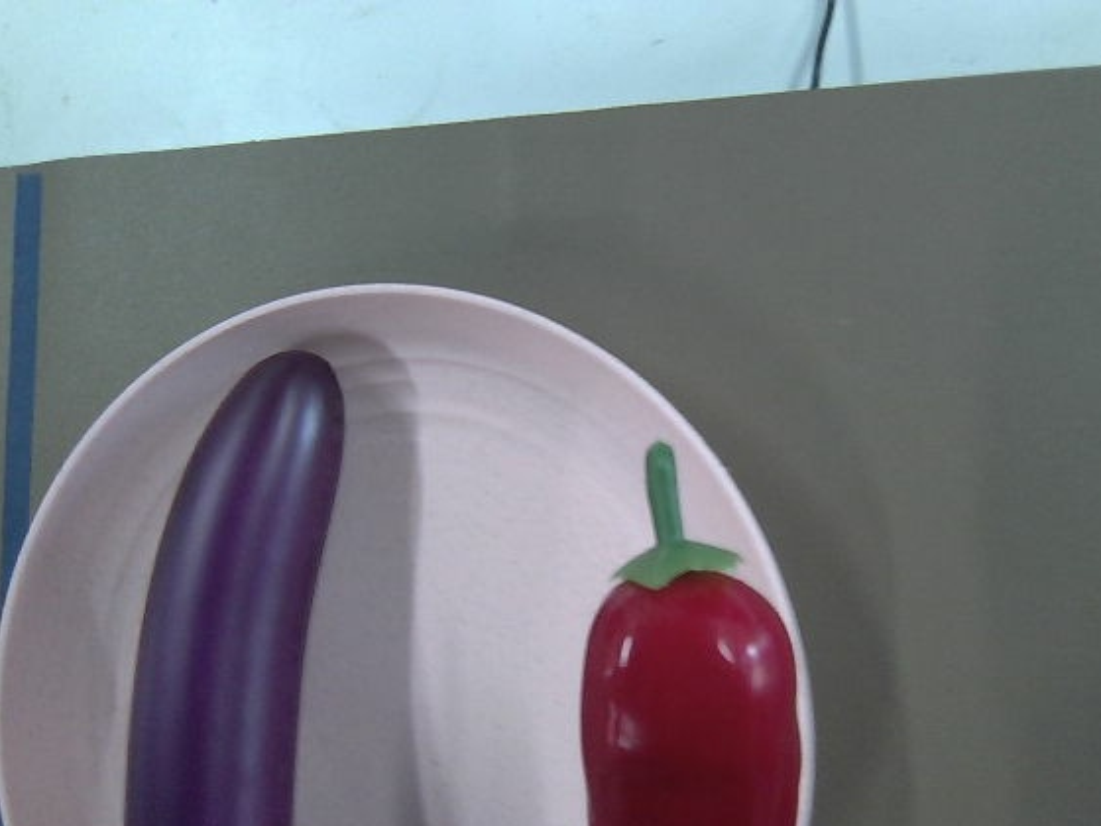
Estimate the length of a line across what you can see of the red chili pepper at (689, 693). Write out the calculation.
Physical span ≈ 3.1 cm
Edge pixels: (582, 693), (797, 693)
Apparent span = 797 − 582 = 215 px
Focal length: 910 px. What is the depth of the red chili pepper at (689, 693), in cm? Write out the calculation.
Distance from the camera = focal length × physical span ÷ apparent span = 910 × 3.1 ÷ 215 = 13.1 cm
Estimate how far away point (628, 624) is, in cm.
12.8
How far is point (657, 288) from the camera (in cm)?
28.6
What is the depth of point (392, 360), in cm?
28.7
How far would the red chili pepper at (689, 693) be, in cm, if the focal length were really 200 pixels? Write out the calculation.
Distance from the camera = focal length × physical span ÷ apparent span = 200 × 3.1 ÷ 215 = 2.9 cm
